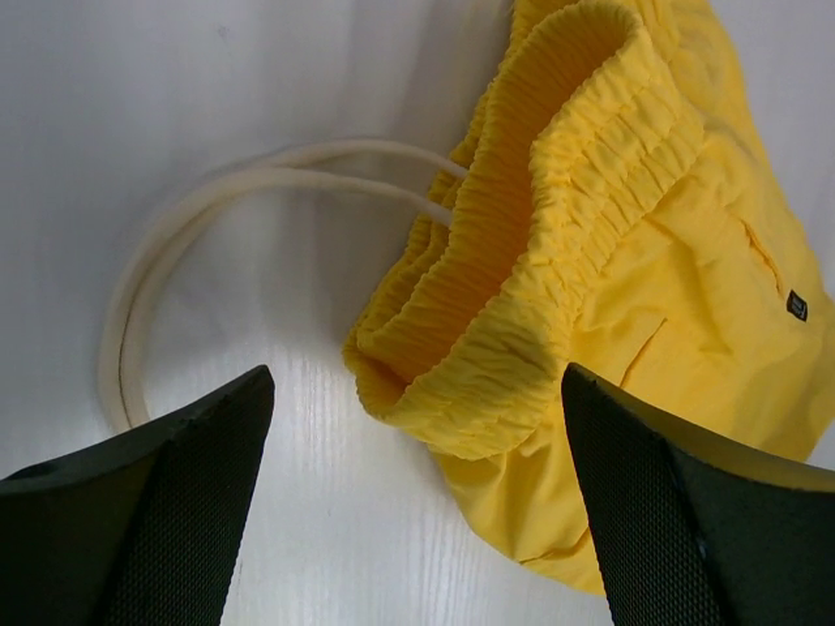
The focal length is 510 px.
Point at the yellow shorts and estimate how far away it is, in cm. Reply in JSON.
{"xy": [624, 240], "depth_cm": 16.2}
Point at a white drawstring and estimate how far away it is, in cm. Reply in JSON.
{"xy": [170, 238], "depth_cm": 14.3}
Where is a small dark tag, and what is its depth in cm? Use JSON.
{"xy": [796, 305], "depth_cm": 31.3}
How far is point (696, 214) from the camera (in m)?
0.157
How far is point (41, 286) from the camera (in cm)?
12.9
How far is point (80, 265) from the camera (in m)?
0.133
